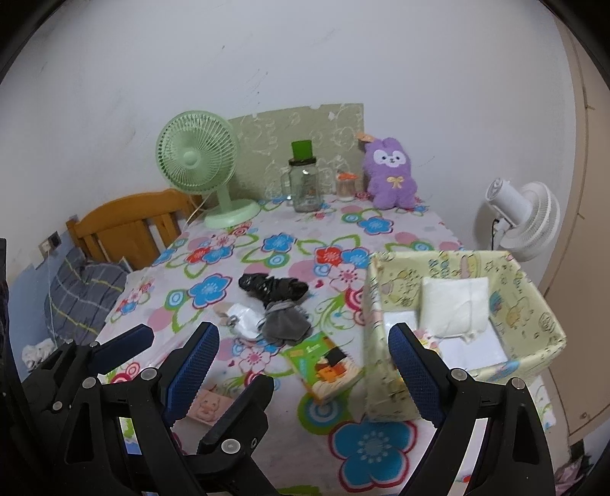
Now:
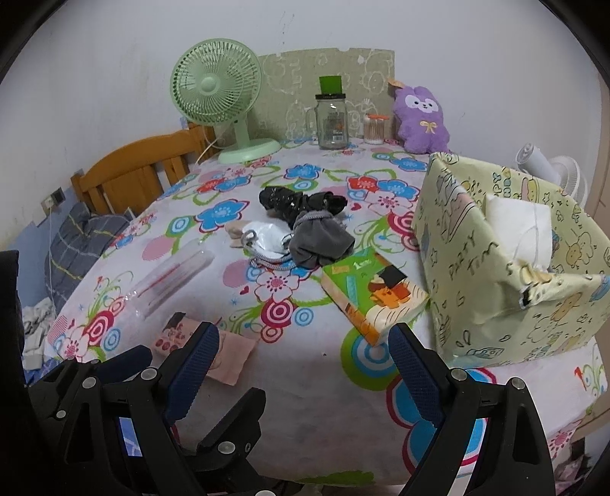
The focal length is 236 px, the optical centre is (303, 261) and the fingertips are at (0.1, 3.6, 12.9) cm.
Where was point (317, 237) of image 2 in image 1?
[281, 326]
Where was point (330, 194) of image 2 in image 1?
[295, 281]
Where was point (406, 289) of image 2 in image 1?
[343, 367]
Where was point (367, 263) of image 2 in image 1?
[317, 347]
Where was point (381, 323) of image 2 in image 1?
[322, 392]
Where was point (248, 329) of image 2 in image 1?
[235, 393]
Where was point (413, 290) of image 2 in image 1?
[349, 367]
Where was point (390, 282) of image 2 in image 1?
[332, 362]
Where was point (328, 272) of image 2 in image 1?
[288, 354]
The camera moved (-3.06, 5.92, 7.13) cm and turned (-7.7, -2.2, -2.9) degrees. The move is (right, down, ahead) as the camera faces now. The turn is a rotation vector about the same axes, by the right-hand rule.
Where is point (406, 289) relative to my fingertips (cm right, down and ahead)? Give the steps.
Match in image 1: (343, 367)
Lens distortion: too large to triangulate
Depth ≈ 16.1 cm
Right of the camera ≈ 7.7 cm
Down from the camera ≈ 2.1 cm
From the fingertips = (right, down, depth) − fingertips = (7.7, 2.1, 16.1) − (0.1, 3.6, 12.9) = (7.6, -1.5, 3.2) cm
Is that point where the fingertips would close? no
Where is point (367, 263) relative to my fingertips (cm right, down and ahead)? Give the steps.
Match in image 1: (317, 347)
Lens distortion: too large to triangulate
Depth ≈ 18.3 cm
Right of the camera = (x − centre x) × depth ÷ focal length = (367 − 303) × 18.3 ÷ 236 = 5.0 cm
Down from the camera = (y − centre y) × depth ÷ focal length = (263 − 261) × 18.3 ÷ 236 = 0.2 cm
From the fingertips = (right, down, depth) − fingertips = (5.0, 0.2, 18.3) − (0.1, 3.6, 12.9) = (4.9, -3.4, 5.4) cm
Is that point where the fingertips would close? no
